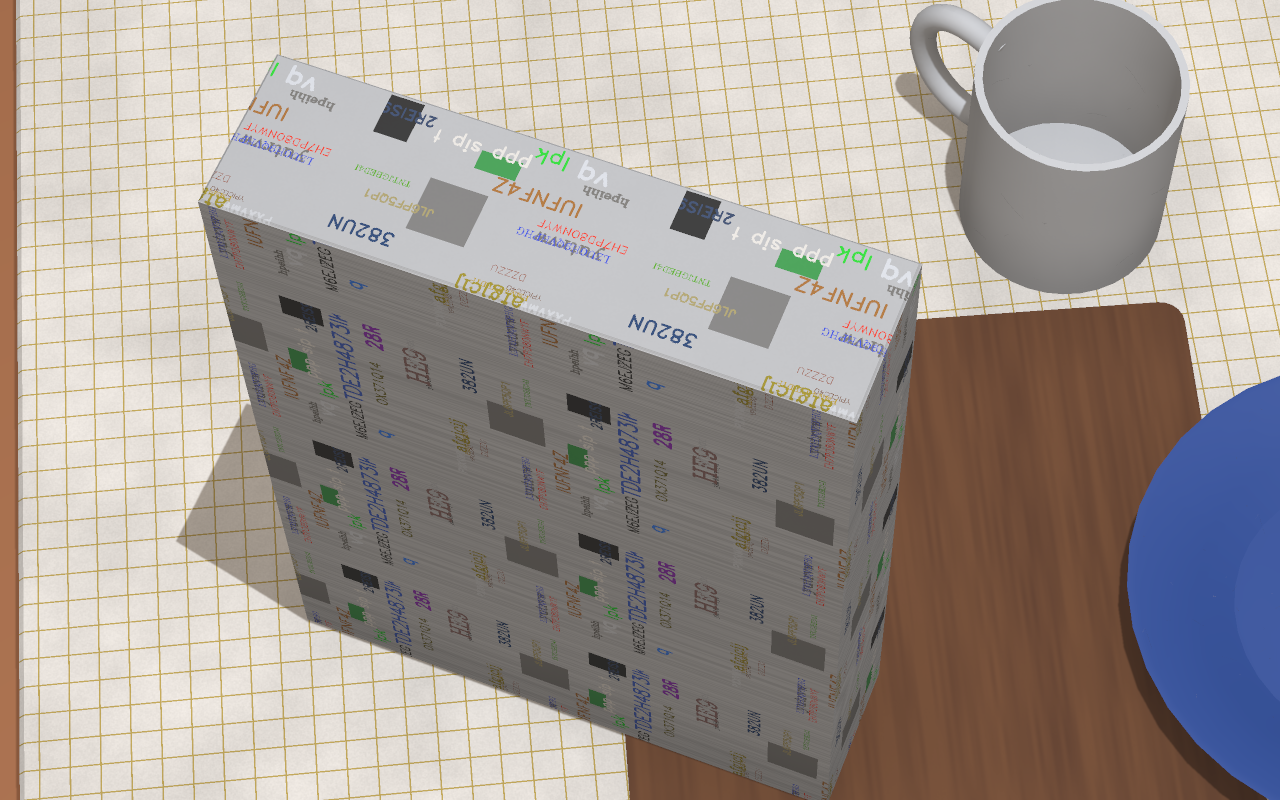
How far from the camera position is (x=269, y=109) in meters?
0.933

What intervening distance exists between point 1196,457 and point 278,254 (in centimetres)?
38.8

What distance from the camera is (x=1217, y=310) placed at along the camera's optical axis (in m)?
1.220

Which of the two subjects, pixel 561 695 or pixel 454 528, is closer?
pixel 454 528

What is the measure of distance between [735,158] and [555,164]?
0.340 meters

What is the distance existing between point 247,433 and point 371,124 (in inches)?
11.66

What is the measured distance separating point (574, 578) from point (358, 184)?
17.9 centimetres

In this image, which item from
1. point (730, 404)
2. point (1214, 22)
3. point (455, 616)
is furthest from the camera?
point (1214, 22)

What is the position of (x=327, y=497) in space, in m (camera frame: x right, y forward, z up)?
(-0.101, 1.064, -0.031)

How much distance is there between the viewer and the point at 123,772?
3.745 feet

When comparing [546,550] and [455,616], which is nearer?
[546,550]

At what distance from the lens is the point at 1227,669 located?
114.0cm

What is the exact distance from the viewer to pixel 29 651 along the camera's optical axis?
3.819 ft

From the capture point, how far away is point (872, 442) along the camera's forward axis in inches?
36.51

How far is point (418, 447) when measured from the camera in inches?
39.52

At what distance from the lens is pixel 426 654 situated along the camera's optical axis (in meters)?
1.150

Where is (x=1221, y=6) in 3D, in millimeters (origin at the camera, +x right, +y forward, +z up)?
(226, 1284, 153)
